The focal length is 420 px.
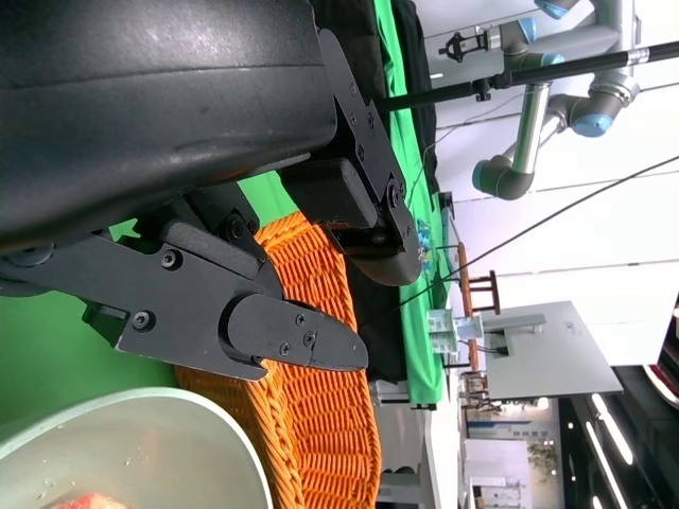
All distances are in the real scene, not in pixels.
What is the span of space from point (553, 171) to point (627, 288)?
664 millimetres

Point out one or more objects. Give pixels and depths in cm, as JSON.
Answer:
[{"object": "stand", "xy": [454, 92], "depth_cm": 70.6}]

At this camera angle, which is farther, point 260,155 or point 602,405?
point 602,405

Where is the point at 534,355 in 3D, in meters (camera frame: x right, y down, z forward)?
(0.606, 0.325, 1.336)

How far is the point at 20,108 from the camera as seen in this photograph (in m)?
0.05

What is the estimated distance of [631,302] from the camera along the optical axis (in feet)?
6.44

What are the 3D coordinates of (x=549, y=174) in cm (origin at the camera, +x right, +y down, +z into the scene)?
(91.4, -36.6, 186.6)

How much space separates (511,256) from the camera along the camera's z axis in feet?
6.53

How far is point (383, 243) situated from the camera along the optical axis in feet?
0.47

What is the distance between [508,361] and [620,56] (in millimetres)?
966

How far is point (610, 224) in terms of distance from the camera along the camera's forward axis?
6.047 feet

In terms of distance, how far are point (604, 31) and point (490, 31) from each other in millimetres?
441

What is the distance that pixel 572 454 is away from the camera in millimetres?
4996

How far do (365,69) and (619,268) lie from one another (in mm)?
1698

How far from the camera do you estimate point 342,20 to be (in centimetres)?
72.4

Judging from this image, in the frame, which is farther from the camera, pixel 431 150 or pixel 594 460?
pixel 594 460

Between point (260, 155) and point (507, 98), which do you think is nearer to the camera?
point (260, 155)

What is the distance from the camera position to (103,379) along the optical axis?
23.4 centimetres
